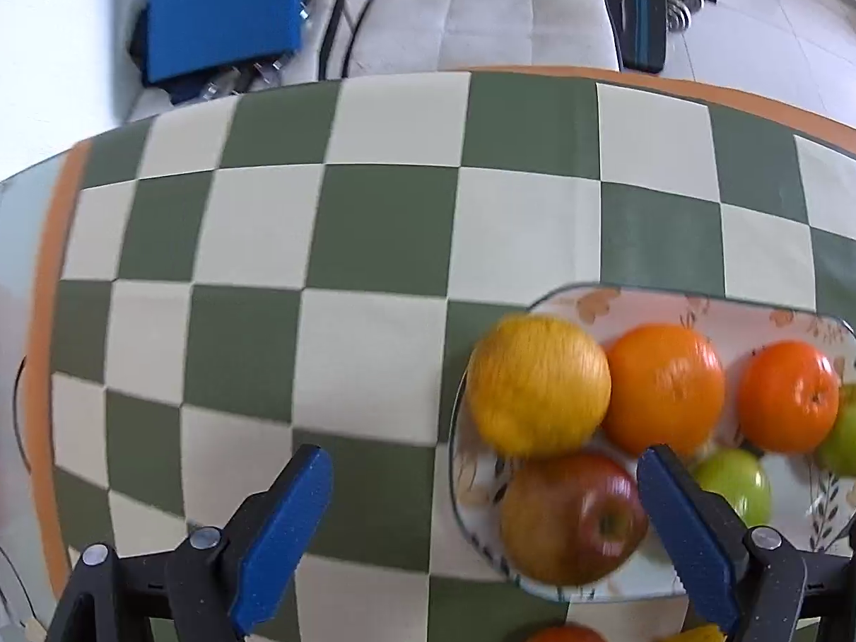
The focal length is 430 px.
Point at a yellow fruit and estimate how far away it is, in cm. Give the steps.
Position in the image: (536, 397)
Edges: (466, 386), (610, 386)
Apparent size = 610 - 466 = 144 px
Actual size ≈ 5.4 cm
Depth = focal length * actual size / apparent size = 430 * 5.4 / 144 = 16.1 cm
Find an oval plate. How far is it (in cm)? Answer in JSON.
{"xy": [815, 503], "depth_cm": 20.4}
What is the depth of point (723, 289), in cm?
22.8
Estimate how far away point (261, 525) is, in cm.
7.7
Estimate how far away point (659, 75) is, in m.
1.026
